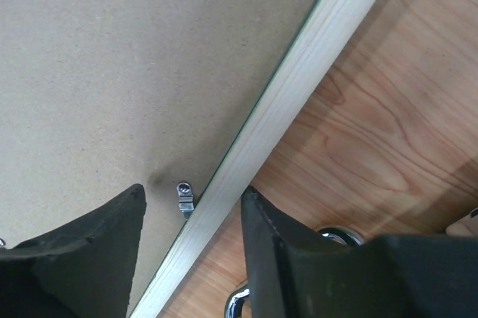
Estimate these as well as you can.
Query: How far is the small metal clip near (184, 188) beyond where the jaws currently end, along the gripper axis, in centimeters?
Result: I'd say 0.5 cm.
